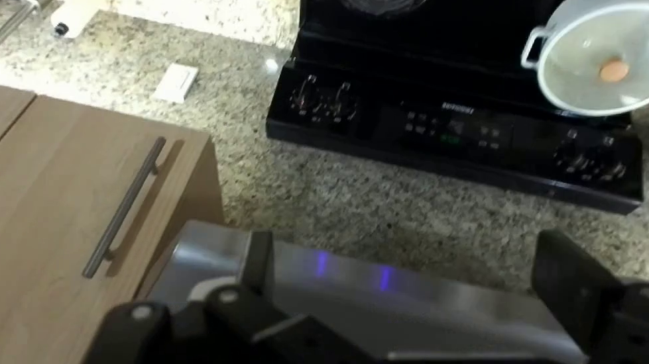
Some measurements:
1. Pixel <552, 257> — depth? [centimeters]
15.1
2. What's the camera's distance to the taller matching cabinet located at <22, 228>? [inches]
22.5
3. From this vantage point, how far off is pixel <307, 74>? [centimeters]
109.1
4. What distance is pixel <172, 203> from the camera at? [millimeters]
617
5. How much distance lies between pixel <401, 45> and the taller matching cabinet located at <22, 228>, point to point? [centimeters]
80.8
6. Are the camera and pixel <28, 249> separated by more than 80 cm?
Nope.
